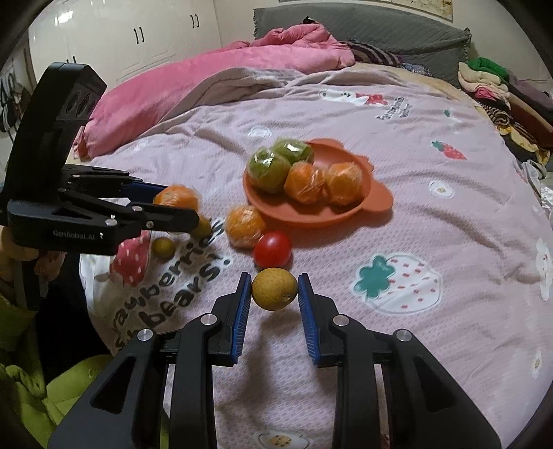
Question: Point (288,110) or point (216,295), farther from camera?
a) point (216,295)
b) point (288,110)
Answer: b) point (288,110)

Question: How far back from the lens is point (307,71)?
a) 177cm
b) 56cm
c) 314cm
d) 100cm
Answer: b) 56cm

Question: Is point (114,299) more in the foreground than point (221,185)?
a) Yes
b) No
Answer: a) Yes

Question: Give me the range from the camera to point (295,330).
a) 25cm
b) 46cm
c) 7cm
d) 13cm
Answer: d) 13cm

